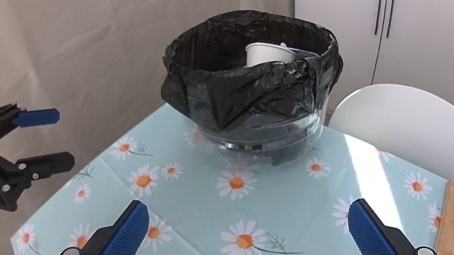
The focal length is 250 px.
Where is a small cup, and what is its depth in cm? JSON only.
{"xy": [258, 53], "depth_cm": 34.5}
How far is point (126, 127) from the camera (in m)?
0.73
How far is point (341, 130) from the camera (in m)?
0.47
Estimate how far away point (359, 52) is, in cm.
118.1
